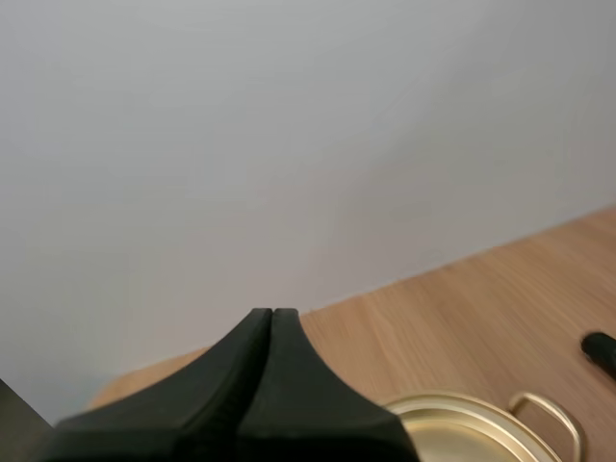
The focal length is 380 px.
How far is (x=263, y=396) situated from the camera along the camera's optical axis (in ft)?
0.21

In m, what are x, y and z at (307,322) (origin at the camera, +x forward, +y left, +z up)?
(0.539, 0.011, -0.133)

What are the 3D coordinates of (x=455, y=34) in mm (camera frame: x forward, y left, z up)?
(426, -162, 225)

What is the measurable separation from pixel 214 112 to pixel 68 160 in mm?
169

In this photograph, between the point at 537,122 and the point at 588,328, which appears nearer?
the point at 588,328

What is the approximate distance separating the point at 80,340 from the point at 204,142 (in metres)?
0.34

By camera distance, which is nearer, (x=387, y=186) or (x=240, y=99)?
(x=240, y=99)

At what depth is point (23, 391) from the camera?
53.9 centimetres

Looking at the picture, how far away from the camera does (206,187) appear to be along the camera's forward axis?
1.487 ft

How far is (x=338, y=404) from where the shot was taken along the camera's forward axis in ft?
0.20

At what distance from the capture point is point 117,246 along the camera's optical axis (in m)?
0.47

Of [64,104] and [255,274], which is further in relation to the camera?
[255,274]

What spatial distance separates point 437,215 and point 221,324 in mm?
347

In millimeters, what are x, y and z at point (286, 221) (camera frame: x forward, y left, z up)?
(492, 37, 11)

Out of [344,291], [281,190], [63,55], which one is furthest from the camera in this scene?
[344,291]

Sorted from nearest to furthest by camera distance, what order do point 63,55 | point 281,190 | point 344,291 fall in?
point 63,55 < point 281,190 < point 344,291

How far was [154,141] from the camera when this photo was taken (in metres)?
0.42

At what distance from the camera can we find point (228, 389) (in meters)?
0.07

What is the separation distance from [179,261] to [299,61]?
0.951ft

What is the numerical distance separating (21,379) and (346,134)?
0.57 m

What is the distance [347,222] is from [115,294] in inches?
12.76

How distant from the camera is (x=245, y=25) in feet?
1.26

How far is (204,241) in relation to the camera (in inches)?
19.07
